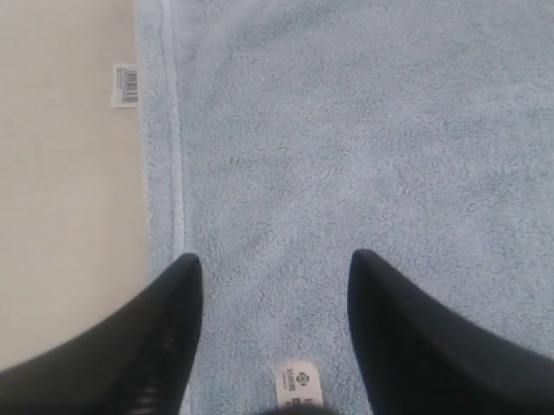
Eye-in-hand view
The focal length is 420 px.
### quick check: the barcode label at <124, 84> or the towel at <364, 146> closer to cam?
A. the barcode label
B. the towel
B

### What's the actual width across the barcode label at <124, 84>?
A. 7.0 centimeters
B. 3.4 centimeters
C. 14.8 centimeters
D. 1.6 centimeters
D

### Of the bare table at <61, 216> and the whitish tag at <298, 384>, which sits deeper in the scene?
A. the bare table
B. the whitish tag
A

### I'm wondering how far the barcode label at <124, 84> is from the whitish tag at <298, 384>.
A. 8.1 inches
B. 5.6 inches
A

